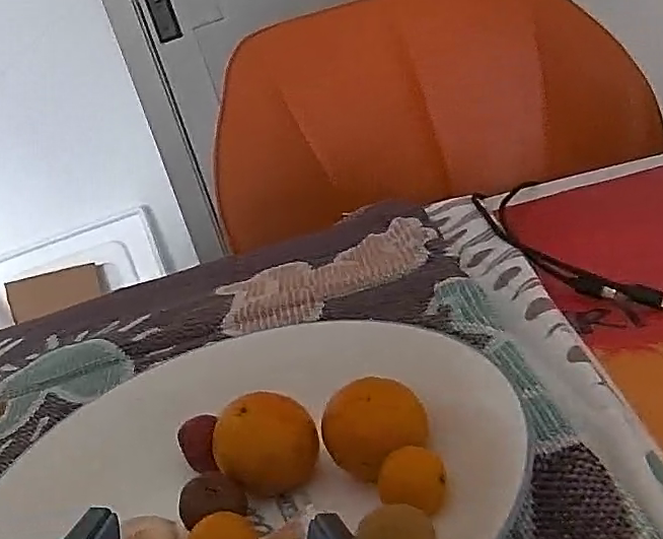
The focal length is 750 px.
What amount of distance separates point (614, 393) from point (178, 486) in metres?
0.183

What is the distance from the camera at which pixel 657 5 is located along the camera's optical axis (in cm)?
107.9

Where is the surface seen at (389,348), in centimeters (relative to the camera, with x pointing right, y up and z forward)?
(2.4, -3.2, 30.7)

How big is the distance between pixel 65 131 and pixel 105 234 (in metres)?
0.268

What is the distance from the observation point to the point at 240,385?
0.327 m

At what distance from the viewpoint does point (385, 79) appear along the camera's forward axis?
2.667 feet

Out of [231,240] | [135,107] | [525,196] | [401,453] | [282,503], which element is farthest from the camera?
[135,107]

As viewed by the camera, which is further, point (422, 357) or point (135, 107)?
point (135, 107)

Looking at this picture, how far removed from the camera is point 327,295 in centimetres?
44.4

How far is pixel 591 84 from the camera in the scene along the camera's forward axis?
2.476 feet

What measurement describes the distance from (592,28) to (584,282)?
1.566ft

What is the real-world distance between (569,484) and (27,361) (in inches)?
15.46

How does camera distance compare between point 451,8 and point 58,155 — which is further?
point 58,155

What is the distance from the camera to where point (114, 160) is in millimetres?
1720

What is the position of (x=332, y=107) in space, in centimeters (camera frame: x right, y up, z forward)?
(0.3, 17.2, 79.5)

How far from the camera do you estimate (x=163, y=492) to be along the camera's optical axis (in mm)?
295

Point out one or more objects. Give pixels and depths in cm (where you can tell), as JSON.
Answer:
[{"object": "black cable", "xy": [580, 284]}, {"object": "red lychee", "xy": [197, 434], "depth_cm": 30.4}]

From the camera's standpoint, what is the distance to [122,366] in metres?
0.437
